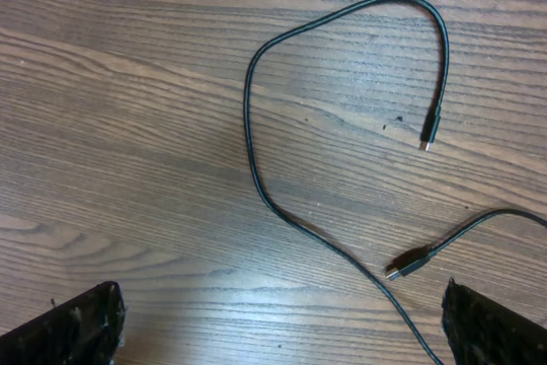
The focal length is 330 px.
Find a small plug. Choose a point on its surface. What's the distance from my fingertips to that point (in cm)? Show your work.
Where the fingertips would meet: at (283, 300), depth ≈ 9.5 cm
Small plug: at (410, 262), depth ≈ 29.6 cm
Forward = object depth - fingertip depth = 29.6 - 9.5 = 20.1 cm
Right of the fingertips ≈ 11.2 cm
Down from the fingertips ≈ 3.7 cm
Straight-line distance = √(forward² + right² + down²) = √(20.1² + 11.2² + 3.7²) = 23.3 cm
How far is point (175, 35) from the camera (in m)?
0.263
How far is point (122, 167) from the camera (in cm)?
28.9
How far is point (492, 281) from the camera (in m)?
0.303
